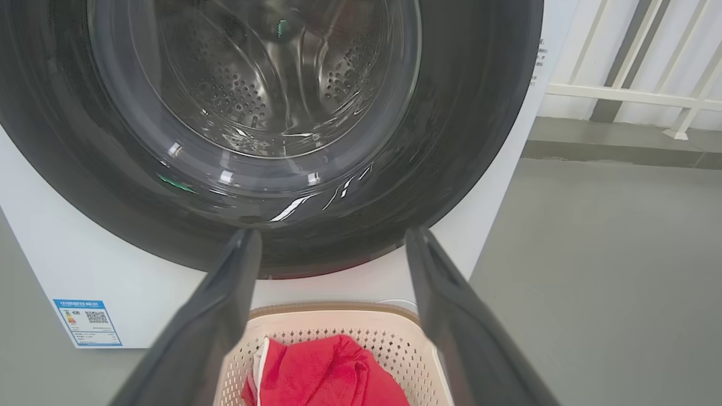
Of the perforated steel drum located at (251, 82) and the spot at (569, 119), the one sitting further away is the spot at (569, 119).
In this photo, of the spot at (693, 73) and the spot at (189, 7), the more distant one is the spot at (693, 73).
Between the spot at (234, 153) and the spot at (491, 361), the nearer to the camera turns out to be the spot at (491, 361).
